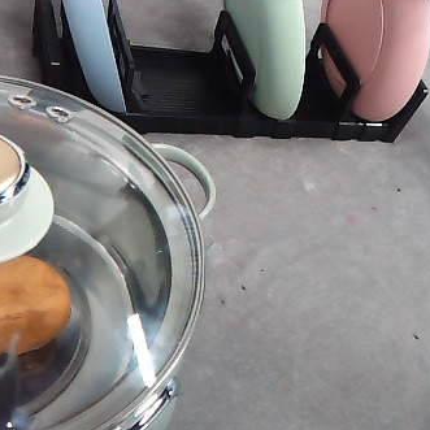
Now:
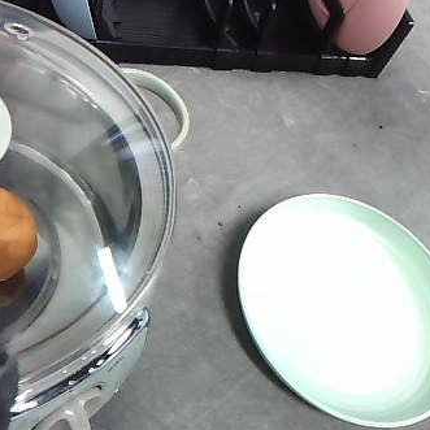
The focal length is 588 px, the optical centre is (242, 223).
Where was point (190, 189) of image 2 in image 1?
[214, 253]
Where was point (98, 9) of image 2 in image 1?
[128, 85]
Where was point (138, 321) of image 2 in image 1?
[168, 391]
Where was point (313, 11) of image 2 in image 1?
[330, 81]
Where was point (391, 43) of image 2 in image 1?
[407, 110]
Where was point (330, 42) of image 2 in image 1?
[347, 110]
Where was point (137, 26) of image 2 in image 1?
[163, 98]
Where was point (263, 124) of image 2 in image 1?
[283, 188]
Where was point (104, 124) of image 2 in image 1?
[136, 197]
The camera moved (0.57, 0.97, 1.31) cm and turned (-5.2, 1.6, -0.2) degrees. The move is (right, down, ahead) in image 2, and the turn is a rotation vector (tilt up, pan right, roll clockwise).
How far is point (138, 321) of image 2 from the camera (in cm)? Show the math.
Match in image 1: (168, 391)
Lens distortion: small
Without the rotation = (168, 391) rotated by (5.2, -1.6, 0.2) degrees = (153, 335)
Shift in x = 153 - 138 = 15 px
Pixels from centre = 153 - 242 = -89 px
Depth = (focal length * move right - pixels from centre * move ahead) / shift = (588 * 0.57 - (-89) * 1.31) / 15 = (335.16 - (-116.59)) / 15 = 451.75 / 15 = 30.1 cm
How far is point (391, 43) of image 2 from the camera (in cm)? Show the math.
Match in image 1: (407, 110)
Lens distortion: small
Without the rotation = (407, 110) rotated by (5.2, -1.6, 0.2) degrees = (393, 55)
Shift in y = 55 - 43 = 12 px
Pixels from centre = 55 - 223 = -168 px
Depth = (focal length * move down - pixels from centre * move ahead) / shift = (588 * 0.97 - (-168) * 1.31) / 12 = (570.36 - (-220.08)) / 12 = 790.44 / 12 = 65.9 cm
